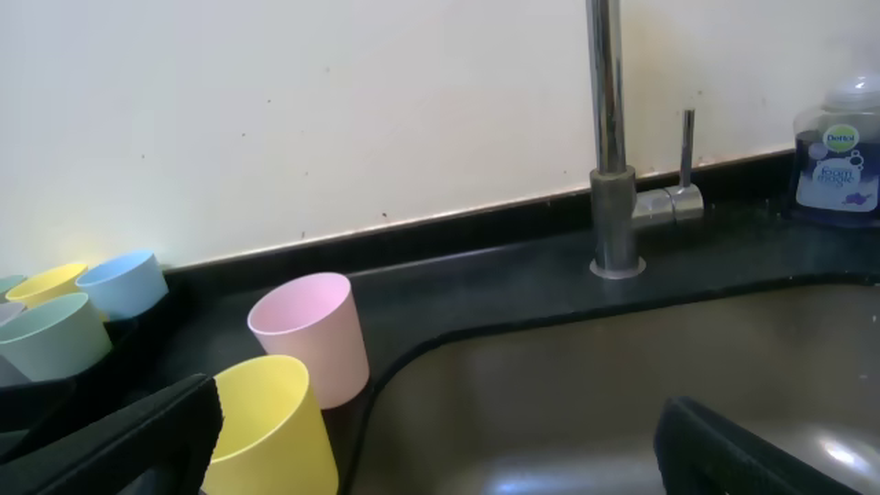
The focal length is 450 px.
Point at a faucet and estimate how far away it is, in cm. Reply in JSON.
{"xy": [627, 211], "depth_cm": 37.5}
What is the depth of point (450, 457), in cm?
38.2
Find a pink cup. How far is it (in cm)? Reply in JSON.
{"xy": [312, 332], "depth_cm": 30.2}
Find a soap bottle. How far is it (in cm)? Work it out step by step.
Pixel: (835, 176)
Endpoints: (833, 88), (833, 223)
Apparent span = 223 − 88 = 135 px
Physical span ≈ 11.7 cm
Distance = focal length × physical span ÷ apparent span = 450 × 11.7 ÷ 135 = 39.0 cm
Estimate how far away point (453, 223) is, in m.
0.488
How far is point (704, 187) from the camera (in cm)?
47.4
